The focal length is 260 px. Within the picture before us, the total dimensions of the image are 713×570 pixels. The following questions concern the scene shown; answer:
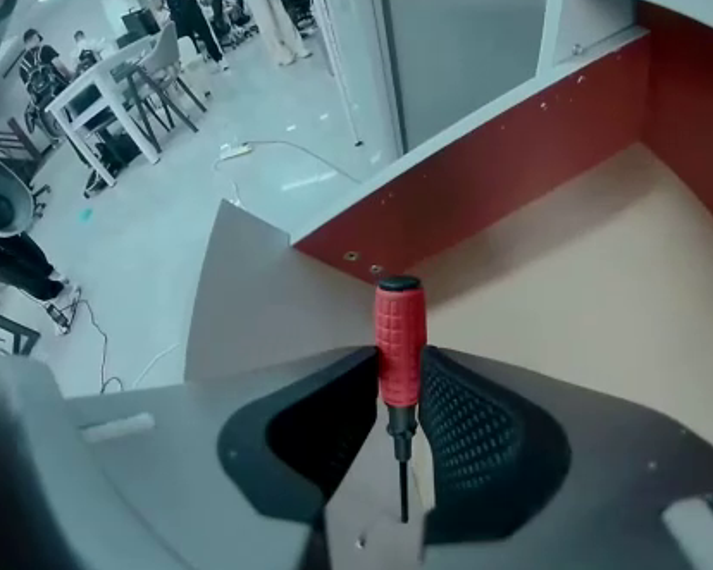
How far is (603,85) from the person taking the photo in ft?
0.25

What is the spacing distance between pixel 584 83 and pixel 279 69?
9.385ft

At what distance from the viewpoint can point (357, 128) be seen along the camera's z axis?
3.199 feet

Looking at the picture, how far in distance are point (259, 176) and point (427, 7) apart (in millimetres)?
1058

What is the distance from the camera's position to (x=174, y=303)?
97.5cm

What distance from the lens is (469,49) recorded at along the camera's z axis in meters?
0.33

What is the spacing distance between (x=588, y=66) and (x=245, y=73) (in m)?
3.34

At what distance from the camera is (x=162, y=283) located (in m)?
1.04

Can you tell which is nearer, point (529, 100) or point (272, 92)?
point (529, 100)

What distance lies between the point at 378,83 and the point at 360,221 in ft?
1.23

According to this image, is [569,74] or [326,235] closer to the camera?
[569,74]

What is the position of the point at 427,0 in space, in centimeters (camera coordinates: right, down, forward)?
(9.7, -44.6, 24.7)

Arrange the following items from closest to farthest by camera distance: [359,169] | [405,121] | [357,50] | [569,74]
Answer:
[569,74]
[357,50]
[405,121]
[359,169]

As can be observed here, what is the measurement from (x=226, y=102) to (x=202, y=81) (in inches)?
26.06

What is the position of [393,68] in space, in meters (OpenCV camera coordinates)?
(0.053, -0.374, 0.349)

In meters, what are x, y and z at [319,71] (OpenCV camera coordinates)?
(-0.374, -1.702, 1.682)

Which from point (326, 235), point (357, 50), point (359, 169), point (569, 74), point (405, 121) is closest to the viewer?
point (569, 74)

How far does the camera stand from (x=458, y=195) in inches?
5.91

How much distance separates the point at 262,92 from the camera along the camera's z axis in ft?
5.67

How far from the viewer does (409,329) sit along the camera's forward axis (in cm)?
11.2

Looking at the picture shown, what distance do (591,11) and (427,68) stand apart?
0.40 metres

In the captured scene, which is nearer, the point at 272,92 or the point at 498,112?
the point at 498,112

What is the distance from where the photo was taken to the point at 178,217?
1.20 meters
